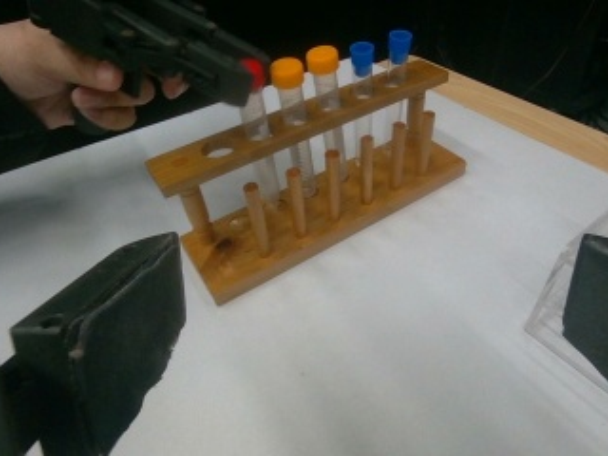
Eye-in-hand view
the spot at (323, 179) distance to camera (m):
0.351
range to the spot at (515, 420) (m):
0.208
the spot at (177, 223) camera range (m):
0.354
